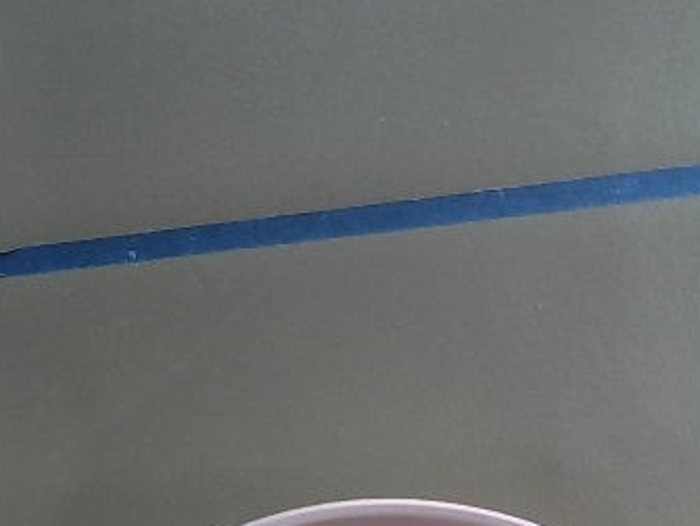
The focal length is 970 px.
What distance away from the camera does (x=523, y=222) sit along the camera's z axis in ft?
1.12

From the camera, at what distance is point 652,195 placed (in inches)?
13.52

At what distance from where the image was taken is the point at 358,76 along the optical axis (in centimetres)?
34.9

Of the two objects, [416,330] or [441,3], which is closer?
[416,330]

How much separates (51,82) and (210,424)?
0.14m

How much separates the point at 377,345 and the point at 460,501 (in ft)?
0.20

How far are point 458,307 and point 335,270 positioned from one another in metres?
0.04

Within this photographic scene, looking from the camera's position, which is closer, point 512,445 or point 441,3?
point 512,445

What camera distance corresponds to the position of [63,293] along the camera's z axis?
333 millimetres

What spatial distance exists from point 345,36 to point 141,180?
0.09 metres

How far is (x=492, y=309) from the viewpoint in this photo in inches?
13.19

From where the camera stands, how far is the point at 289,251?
1.107 feet

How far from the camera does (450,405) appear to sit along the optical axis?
329 mm

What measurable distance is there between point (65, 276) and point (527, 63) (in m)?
0.18

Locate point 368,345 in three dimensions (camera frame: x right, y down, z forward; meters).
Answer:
(0.006, 0.028, 0.332)

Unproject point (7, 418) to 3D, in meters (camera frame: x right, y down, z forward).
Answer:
(-0.119, 0.054, 0.325)

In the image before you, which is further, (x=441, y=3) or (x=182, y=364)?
(x=441, y=3)

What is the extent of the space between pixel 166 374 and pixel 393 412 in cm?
7.9

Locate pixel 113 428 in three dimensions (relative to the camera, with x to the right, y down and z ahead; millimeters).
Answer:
(-81, 57, 325)

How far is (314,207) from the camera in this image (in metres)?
0.34

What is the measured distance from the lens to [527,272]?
1.108 ft
